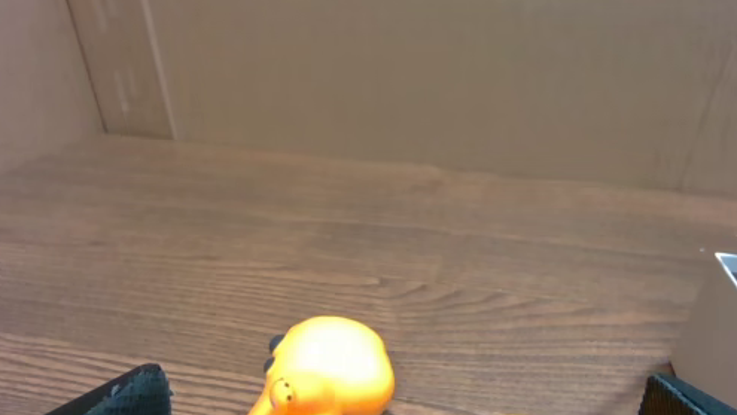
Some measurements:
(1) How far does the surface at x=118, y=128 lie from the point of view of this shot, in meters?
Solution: about 0.709 meters
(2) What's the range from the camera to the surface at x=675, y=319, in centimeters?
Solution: about 35.9 centimeters
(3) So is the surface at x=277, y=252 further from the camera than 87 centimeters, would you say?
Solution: no
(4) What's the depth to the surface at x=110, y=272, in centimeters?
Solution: about 42.1 centimeters
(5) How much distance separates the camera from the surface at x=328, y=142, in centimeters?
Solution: about 63.8 centimeters
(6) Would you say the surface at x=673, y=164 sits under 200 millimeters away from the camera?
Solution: no
